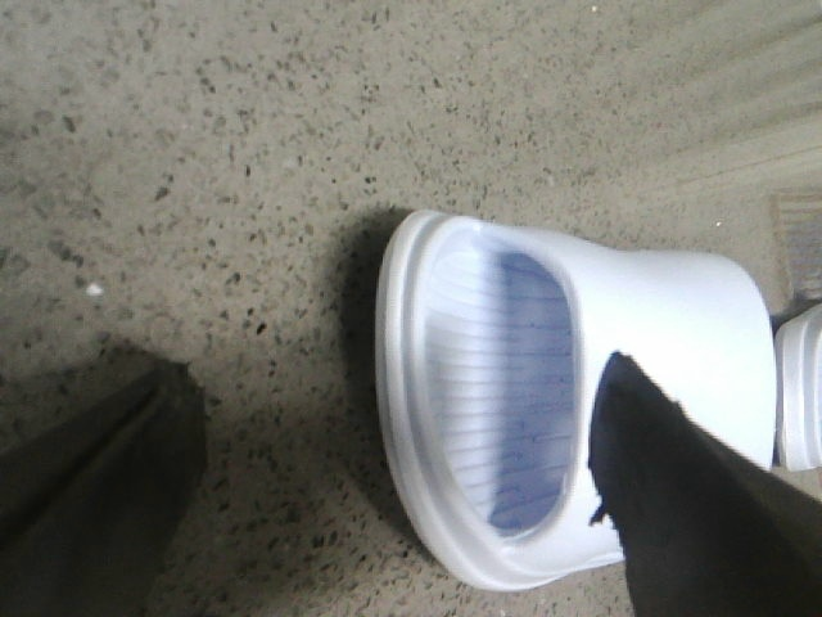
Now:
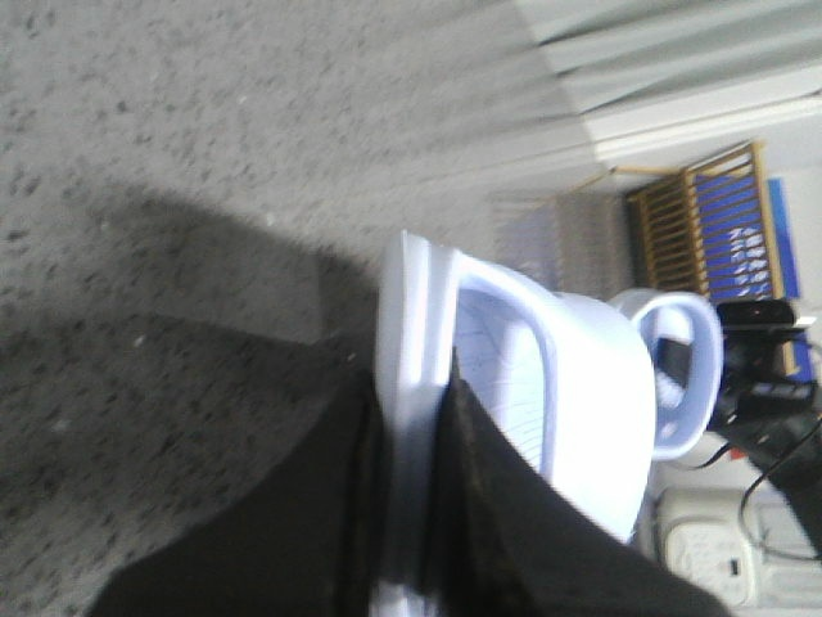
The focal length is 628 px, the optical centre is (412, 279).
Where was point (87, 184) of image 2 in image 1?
[416, 141]
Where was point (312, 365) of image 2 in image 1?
hidden
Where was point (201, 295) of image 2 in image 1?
hidden
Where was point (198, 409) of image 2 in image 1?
hidden
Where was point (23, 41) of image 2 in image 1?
[374, 29]
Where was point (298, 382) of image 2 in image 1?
hidden
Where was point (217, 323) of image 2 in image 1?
hidden
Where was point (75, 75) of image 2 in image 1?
[407, 55]
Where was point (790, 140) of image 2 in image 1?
out of view
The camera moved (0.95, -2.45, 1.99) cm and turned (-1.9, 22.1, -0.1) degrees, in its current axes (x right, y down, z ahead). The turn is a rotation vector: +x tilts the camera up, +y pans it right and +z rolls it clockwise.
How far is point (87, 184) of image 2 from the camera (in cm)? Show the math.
Match in image 1: (416, 141)
Lens distortion: small
With the camera's turn undone = (416, 141) rotated by (1.9, -22.1, 0.1) degrees = (161, 107)
Shift in y = 107 - 184 = -77 px
Pixels from centre = 107 - 279 = -172 px
Depth = (focal length * move down - pixels from centre * move ahead) / shift = (628 * (-2.45) - (-172) * 1.99) / (-77) = (-1538.6 - (-342.28)) / (-77) = -1196.32 / (-77) = 15.5 cm
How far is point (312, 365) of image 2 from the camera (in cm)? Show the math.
Match in image 1: hidden, so can't triangulate
Estimated depth: about 23.3 cm
